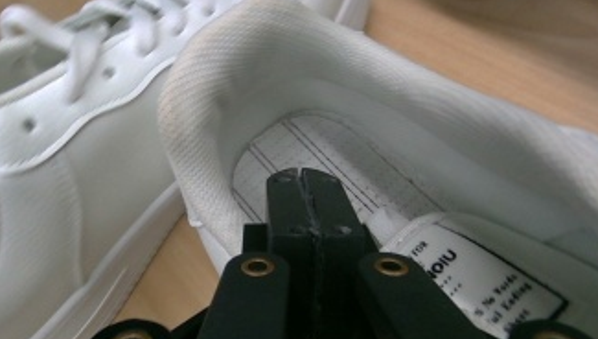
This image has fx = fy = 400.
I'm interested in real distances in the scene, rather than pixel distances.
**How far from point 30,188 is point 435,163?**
12.8 centimeters

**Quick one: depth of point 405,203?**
13.4 centimeters

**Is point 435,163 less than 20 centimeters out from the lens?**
yep

